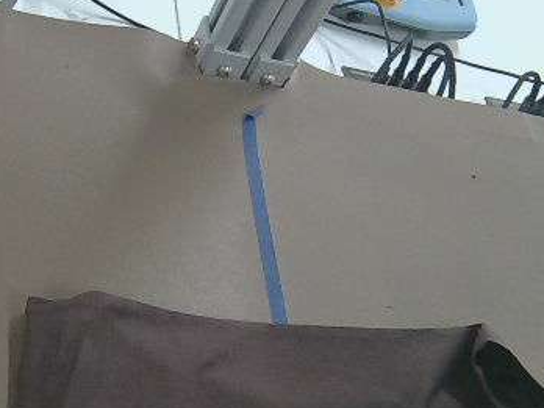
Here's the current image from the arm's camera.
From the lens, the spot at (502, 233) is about 0.543m away.
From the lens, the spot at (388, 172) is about 0.527m away.
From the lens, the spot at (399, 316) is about 0.457m away.
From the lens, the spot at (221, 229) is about 0.435m away.
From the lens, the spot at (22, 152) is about 0.405m away.
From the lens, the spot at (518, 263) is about 0.532m away.
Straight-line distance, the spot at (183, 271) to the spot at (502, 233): 0.254m.
